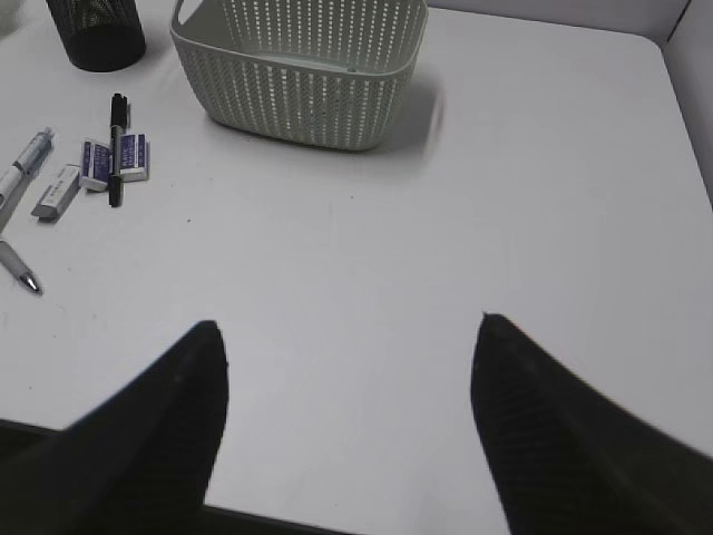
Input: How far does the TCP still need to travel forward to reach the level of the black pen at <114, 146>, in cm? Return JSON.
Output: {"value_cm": 37.1}
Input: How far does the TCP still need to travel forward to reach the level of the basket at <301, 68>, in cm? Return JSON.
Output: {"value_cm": 33.7}
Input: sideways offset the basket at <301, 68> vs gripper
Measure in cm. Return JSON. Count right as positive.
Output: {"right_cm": -3.3}
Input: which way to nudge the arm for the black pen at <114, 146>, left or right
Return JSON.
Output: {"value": "left"}
